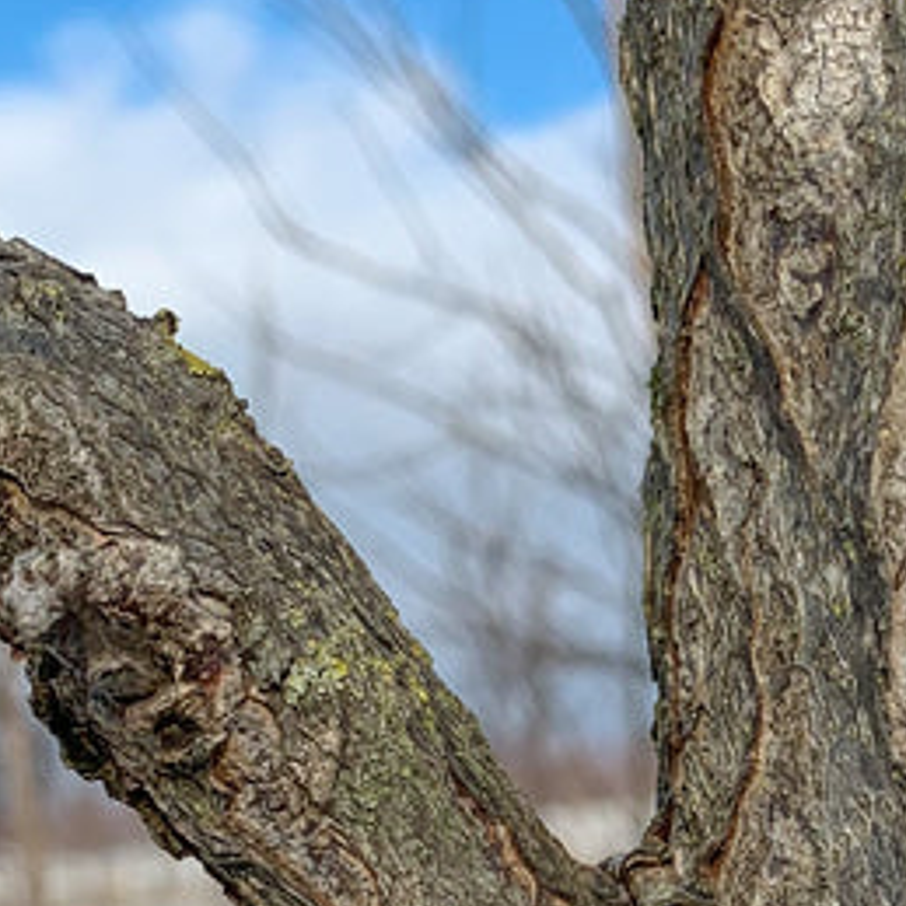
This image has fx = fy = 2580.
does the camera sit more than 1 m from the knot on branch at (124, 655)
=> No
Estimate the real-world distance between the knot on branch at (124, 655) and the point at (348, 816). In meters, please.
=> 0.052 m
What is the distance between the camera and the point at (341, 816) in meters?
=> 0.496 m
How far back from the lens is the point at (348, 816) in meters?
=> 0.496 m
